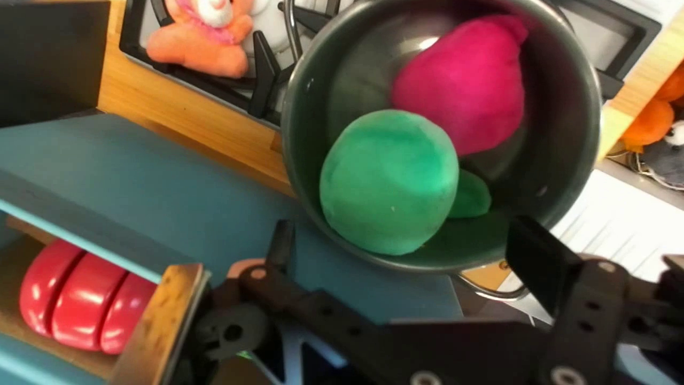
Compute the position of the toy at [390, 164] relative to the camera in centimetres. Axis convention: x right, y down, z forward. (2.0, -1.1, 15.8)
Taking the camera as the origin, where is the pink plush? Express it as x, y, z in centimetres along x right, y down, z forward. (5.2, -4.8, 17.1)
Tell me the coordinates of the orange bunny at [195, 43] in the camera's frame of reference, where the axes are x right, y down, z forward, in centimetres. (-8.3, -8.5, 22.2)
